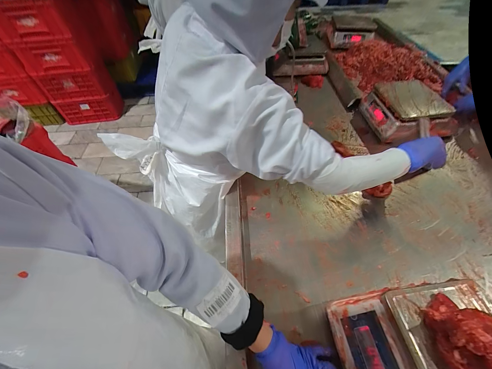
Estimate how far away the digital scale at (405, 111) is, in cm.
84.6
